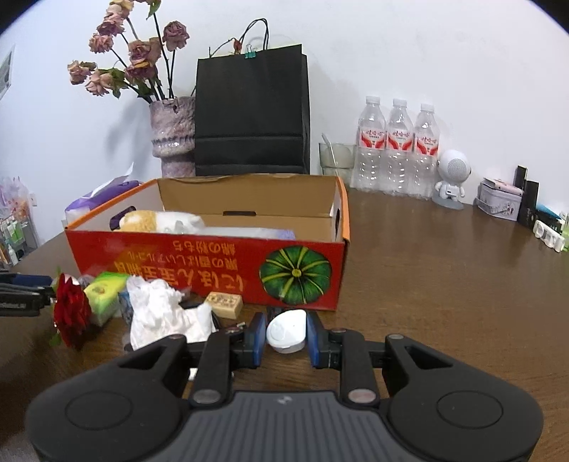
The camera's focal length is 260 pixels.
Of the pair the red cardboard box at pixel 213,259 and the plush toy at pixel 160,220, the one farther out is the plush toy.
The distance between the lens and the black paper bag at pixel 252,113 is 49.4 centimeters.
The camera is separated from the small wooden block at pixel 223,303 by 22.6 centimeters.
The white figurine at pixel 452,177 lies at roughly 48.9 centimeters from the camera.
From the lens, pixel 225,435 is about 4.2 centimeters away.
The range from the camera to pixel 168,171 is 60.4 centimeters.
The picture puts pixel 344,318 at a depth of 22.7 centimeters.
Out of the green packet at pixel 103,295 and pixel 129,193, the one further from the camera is pixel 129,193.
